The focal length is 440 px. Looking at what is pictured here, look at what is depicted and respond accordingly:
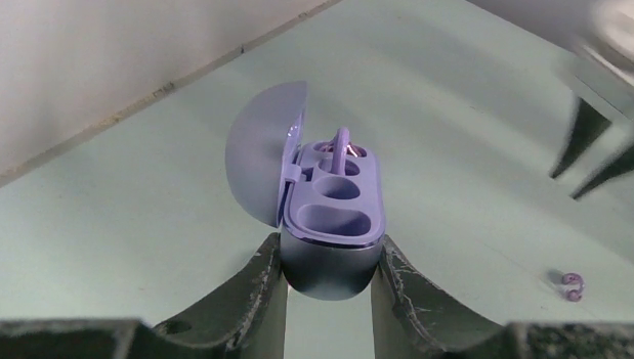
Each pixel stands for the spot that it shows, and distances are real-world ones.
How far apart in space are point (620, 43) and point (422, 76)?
1.573ft

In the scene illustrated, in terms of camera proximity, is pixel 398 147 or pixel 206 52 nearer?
pixel 398 147

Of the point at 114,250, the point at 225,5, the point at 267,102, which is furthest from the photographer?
the point at 225,5

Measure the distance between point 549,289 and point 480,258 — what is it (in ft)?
0.251

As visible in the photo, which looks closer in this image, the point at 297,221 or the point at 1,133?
the point at 297,221

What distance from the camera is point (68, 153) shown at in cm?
53.6

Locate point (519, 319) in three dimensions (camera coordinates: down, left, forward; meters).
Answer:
(0.141, -0.204, 0.427)

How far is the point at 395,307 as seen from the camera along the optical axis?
8.7 cm

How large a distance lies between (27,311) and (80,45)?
0.942 ft

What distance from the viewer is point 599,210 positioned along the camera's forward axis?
1.696ft

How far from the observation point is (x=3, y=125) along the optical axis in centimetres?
49.3

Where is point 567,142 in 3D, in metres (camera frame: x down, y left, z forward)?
(-0.026, -0.178, 0.302)

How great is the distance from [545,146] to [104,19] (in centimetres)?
56.7

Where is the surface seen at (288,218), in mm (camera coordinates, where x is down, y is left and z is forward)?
(10, 7, 114)

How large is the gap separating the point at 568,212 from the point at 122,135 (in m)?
0.553

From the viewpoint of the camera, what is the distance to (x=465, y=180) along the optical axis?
0.537 metres

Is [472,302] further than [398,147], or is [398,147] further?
[398,147]

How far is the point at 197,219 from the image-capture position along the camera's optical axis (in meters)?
0.487

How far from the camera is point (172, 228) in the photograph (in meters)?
0.479

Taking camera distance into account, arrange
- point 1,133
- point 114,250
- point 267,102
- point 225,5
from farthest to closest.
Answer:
point 225,5, point 1,133, point 114,250, point 267,102

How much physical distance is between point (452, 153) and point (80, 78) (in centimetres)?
46.1

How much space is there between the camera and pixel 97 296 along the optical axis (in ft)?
1.409

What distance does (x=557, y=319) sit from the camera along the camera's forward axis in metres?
0.429
